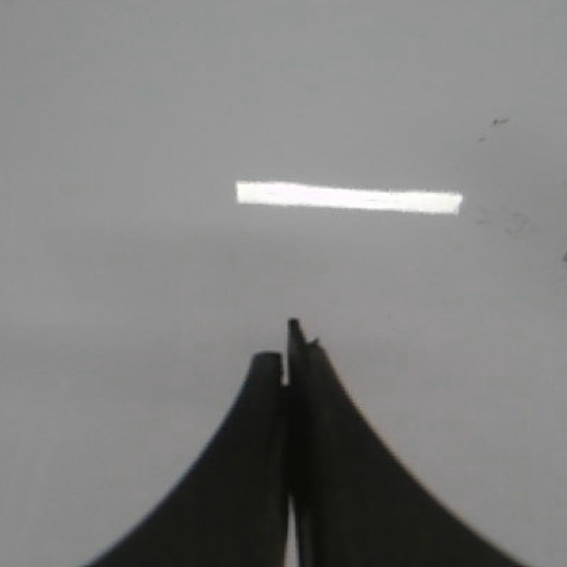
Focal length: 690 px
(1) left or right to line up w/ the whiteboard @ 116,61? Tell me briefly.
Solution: Going by the photo, left.
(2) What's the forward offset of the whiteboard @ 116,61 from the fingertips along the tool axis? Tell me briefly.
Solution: Around 30.4 centimeters to go.
